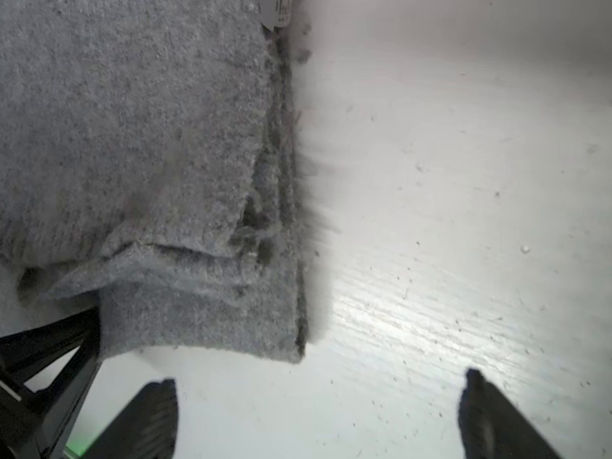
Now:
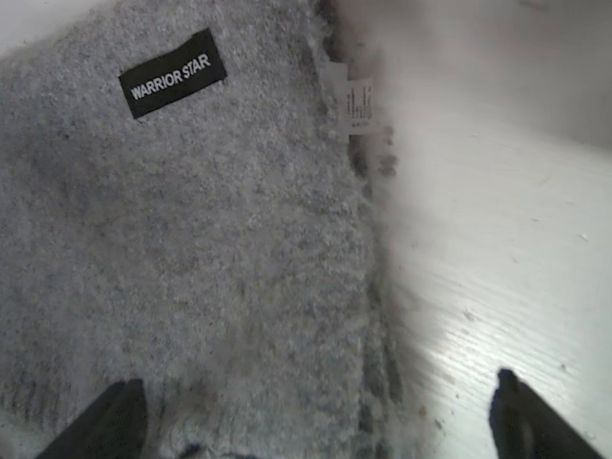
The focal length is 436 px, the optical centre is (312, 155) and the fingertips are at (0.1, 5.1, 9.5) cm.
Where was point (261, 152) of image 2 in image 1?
[203, 24]
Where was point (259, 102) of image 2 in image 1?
out of view
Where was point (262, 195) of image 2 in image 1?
[200, 58]
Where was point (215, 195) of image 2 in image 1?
[168, 61]
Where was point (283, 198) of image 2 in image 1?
[214, 58]
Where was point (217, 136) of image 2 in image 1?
[173, 13]
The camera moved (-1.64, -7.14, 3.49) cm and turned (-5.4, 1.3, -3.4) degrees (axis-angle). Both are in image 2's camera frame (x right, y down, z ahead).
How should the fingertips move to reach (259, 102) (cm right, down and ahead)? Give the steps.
In image 1: out of view, so can't triangulate
Depth by eye ≈ 15.1 cm
Right of the camera ≈ -1.9 cm
Down from the camera ≈ -1.7 cm
Offset = (right, down, depth) - fingertips = (-1.9, -1.7, 15.1) - (0.1, 5.1, 9.5) = (-2.0, -6.8, 5.6) cm
If I closed now, would that point be between the fingertips? no
